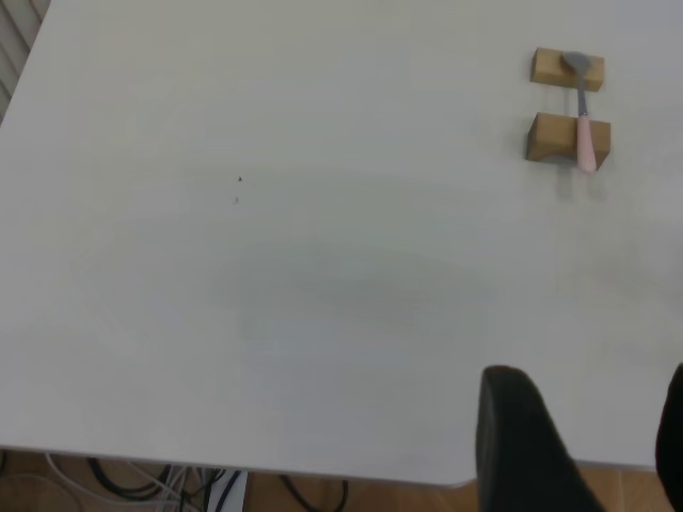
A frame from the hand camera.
From the viewpoint of this photo, the spot at pixel 245,38 is 609 mm away.
The camera sees the spot at pixel 105,320 at a depth of 488 mm.
For the spot at pixel 385,452 versus the spot at pixel 421,93, the deeper object is the spot at pixel 421,93.
